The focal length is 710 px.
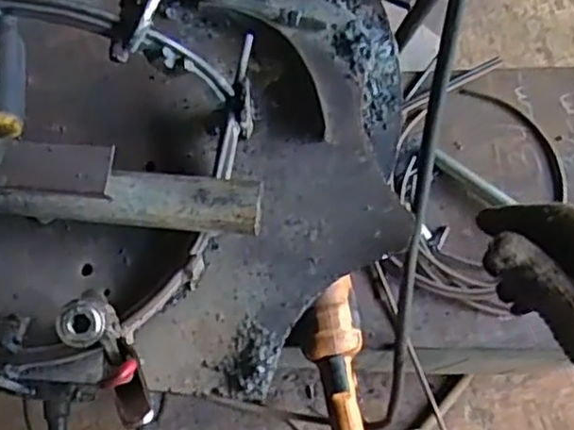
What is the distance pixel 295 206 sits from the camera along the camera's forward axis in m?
0.45

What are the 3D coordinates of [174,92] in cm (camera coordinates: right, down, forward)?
(-7.7, -8.4, 48.1)

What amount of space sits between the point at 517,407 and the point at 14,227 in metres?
0.99

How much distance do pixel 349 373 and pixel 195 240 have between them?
0.32 metres

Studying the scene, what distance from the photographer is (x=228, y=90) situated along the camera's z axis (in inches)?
16.91

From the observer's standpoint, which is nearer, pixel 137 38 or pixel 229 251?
pixel 137 38

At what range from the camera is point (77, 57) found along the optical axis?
48.8cm

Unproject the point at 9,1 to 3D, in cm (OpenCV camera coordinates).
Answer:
(-14.5, -11.2, 36.6)

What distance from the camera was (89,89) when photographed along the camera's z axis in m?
0.48

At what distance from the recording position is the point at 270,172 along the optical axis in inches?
18.01

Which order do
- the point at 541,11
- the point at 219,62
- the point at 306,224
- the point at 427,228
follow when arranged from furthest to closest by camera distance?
the point at 541,11 > the point at 427,228 > the point at 219,62 > the point at 306,224

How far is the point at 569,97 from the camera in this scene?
803mm

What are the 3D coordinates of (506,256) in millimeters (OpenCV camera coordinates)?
(120, 23, 392)

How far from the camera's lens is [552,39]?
140.1cm

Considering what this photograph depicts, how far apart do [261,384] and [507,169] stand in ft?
1.59

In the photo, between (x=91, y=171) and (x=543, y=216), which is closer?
(x=91, y=171)

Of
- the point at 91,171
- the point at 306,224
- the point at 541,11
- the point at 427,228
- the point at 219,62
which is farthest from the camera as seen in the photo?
the point at 541,11

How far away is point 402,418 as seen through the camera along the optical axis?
1.16 m

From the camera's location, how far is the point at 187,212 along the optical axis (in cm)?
40.4

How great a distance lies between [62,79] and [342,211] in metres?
0.22

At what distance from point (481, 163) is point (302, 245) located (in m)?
0.42

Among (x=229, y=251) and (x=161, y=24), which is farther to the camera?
(x=161, y=24)

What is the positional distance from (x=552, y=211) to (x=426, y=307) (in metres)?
0.35
